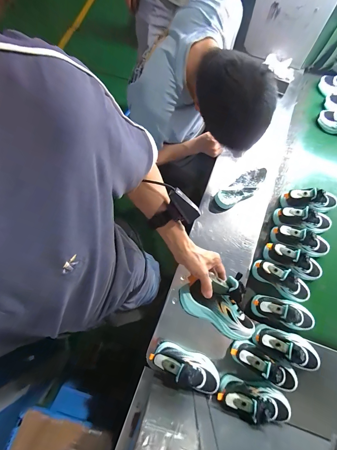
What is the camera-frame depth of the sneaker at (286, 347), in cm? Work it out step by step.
Edge pixels: (255, 326), (320, 365)
Real size parallel to the image plane ≈ 22.4 cm
Size in pixels = √((320 - 255)² + (365 - 326)²) = 76 px
Focal length ≈ 220 px
Distance = focal length × real size / size in pixels = 220 × 22.4 / 76 = 64.8 cm
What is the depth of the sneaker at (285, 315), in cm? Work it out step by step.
Edge pixels: (249, 303), (315, 323)
Real size parallel to the image plane ≈ 22.0 cm
Size in pixels = √((315 - 249)² + (323 - 303)²) = 69 px
Distance = focal length × real size / size in pixels = 220 × 22.0 / 69 = 70.1 cm
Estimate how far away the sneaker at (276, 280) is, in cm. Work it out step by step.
Edge pixels: (253, 262), (309, 298)
Real size parallel to the image plane ≈ 21.6 cm
Size in pixels = √((309 - 253)² + (298 - 262)²) = 67 px
Distance = focal length × real size / size in pixels = 220 × 21.6 / 67 = 70.9 cm
